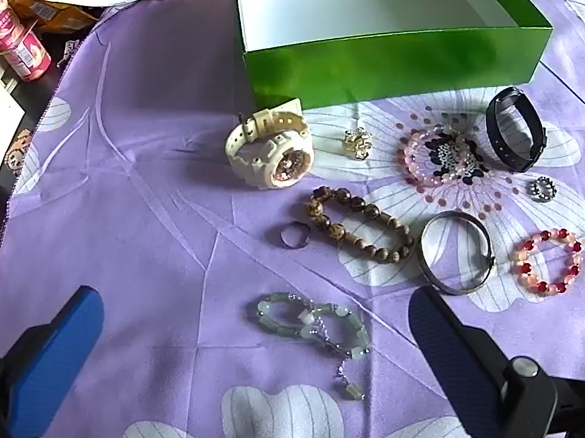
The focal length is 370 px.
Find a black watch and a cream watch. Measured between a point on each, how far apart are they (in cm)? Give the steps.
Black watch: at (511, 98), depth ≈ 25.7 cm
Cream watch: at (285, 157), depth ≈ 25.9 cm
Difference across the image ≈ 20.5 cm
Depth difference = 25.9 - 25.7 = 0.2 cm
Total distance = √(difference across the image² + depth difference²) = √(20.5² + 0.2²) = 20.5 cm
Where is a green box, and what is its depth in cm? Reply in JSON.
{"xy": [346, 15], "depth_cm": 36.1}
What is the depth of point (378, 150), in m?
0.277
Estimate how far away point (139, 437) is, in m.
0.196
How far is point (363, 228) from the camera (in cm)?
24.8
